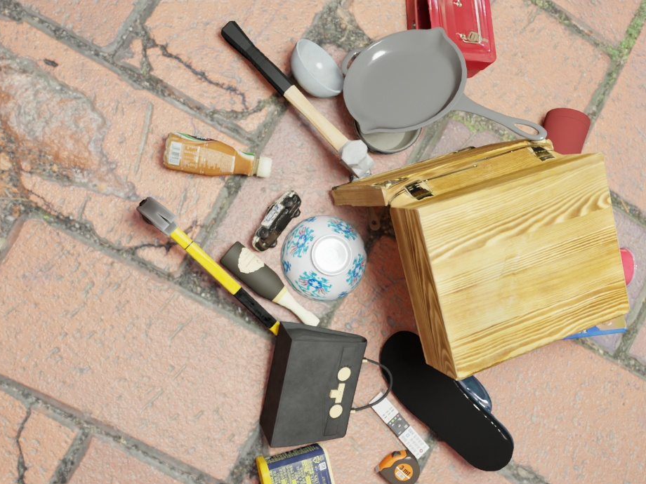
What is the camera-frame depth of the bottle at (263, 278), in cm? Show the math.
Edge pixels: (228, 249), (316, 326)
Physical size across the view: about 18.5 cm
Size in pixels = sqrt((316 - 228)^2 + (326 - 249)^2) = 117 px
Focal length: about 640 px
Depth = focal length * physical size / size in pixels = 640 * 18.5 / 117 = 101.2 cm
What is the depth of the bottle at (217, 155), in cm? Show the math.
Edge pixels: (164, 149), (270, 169)
Physical size across the view: about 17.1 cm
Size in pixels = sqrt((270 - 164)^2 + (169 - 149)^2) = 108 px
Depth = focal length * physical size / size in pixels = 640 * 17.1 / 108 = 101.3 cm
